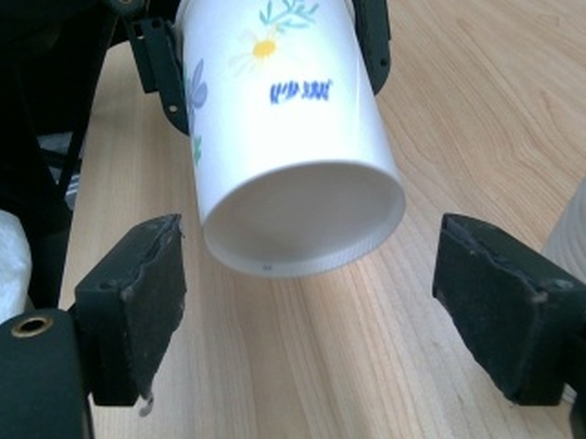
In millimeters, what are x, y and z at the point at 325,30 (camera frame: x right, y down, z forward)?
(9, -52, 109)

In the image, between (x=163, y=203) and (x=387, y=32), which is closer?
(x=387, y=32)

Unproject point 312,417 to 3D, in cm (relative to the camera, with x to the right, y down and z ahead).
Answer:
(0.9, 9.2, 18.3)

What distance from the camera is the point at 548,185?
0.237 m

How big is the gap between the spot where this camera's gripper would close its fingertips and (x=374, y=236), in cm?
2.1

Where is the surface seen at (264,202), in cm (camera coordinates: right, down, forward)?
(-0.7, -0.4, 10.2)

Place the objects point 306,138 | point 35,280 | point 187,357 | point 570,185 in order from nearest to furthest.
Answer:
point 306,138 < point 187,357 < point 570,185 < point 35,280

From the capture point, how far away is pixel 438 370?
187 mm

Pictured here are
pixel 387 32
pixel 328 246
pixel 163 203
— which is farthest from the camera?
pixel 163 203

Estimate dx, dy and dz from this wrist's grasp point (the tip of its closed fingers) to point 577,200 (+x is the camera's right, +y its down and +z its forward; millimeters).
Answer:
(88, -13, 20)

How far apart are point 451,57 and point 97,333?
0.341 meters

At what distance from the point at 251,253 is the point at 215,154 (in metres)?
0.032

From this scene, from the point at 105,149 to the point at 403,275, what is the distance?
10.44 inches

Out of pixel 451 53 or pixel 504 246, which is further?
pixel 451 53

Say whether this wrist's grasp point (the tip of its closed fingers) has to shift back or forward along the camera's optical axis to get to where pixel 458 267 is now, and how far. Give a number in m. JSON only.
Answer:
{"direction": "back", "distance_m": 0.022}

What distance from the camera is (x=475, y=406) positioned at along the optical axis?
0.575ft

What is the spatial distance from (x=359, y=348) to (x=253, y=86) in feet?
0.474

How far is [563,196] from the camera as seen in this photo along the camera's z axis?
0.231 meters

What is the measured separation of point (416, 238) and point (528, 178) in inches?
3.13

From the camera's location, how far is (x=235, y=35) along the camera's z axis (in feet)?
0.356

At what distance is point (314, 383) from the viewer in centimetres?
19.2

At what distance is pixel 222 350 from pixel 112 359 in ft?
0.492

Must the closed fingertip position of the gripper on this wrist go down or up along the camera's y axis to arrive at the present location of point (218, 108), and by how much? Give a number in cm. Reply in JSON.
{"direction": "up", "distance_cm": 3.6}

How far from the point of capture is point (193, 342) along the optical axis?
21.5cm

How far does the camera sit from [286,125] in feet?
0.315

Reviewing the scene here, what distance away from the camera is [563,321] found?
0.067 m

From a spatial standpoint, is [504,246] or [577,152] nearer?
[504,246]
